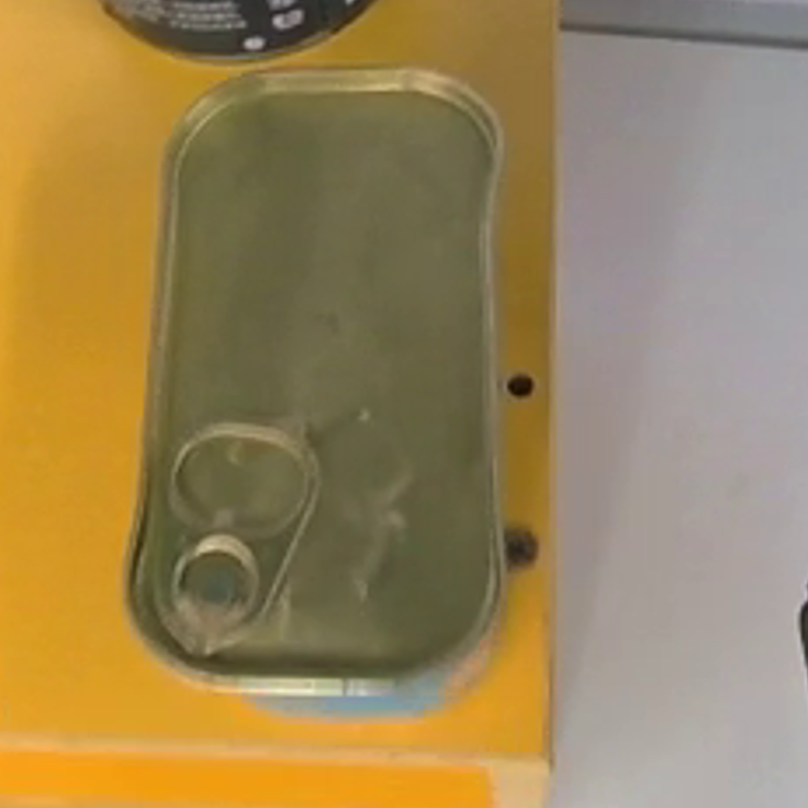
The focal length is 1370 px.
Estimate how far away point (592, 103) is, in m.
0.691
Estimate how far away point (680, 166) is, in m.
0.676
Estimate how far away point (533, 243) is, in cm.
26.6
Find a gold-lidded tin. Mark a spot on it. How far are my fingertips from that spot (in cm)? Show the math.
Where the fingertips would meet: pixel (389, 570), depth ~ 14.9 cm
Gold-lidded tin: pixel (320, 529), depth ~ 20.0 cm
Ahead = object depth - fingertip depth = 20.0 - 14.9 = 5.1 cm
Right of the fingertips ~ -1.1 cm
Down from the fingertips ~ 0.0 cm
Distance = sqrt(ahead**2 + right**2 + down**2) = sqrt(5.1**2 + (-1.1)**2 + 0.0**2) = 5.2 cm
